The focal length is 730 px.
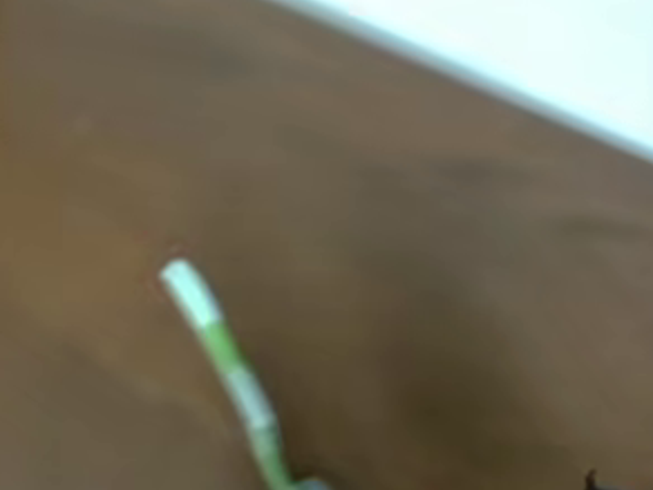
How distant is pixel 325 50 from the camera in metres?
0.57

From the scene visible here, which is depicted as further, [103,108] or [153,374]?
[103,108]

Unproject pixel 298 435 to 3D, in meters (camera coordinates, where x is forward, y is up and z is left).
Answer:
(0.395, -0.104, 0.016)

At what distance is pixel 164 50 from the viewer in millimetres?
546

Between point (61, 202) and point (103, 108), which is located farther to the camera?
point (103, 108)

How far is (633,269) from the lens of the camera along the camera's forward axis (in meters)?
0.50

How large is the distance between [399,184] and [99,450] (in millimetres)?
264

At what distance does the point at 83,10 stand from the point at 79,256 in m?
0.23

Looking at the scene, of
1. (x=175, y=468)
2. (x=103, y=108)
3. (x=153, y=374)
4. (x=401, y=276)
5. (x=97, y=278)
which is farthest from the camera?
(x=103, y=108)

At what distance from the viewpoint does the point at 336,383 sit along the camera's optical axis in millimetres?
416

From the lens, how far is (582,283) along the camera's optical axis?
487 mm

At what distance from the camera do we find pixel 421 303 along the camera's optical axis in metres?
0.46

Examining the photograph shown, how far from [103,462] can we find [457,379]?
205 mm

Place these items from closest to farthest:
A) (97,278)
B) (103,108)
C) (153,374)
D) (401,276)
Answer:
(153,374) < (97,278) < (401,276) < (103,108)

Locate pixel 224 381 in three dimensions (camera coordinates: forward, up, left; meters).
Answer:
(0.404, -0.077, 0.058)

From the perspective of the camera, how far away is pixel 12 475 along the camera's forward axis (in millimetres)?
352

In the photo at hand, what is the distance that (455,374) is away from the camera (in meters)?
0.43

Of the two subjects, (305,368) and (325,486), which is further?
(305,368)

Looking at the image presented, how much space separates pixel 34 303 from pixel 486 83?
0.37 meters

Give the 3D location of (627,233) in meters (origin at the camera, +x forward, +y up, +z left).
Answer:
(0.516, 0.006, -0.195)

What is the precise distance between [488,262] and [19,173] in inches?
12.23

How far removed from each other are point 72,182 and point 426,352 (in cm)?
24.8

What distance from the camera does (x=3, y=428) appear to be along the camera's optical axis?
0.36m
